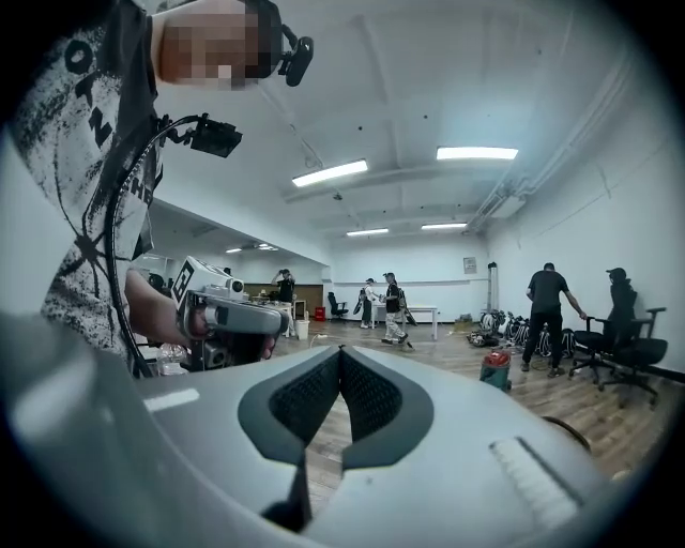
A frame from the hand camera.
**Question:** Can you tell how far pixel (445, 186) is from the camera?
**Answer:** Approximately 3.16 m.

**Question:** Check: pixel (237, 188) nearer than 5 m to camera? Write 1 for yes and 0 for no.
**Answer:** 1

**Question:** quick q: pixel (323, 240) farther from cam than pixel (381, 216)? Write 1 for yes and 0 for no.
**Answer:** 1

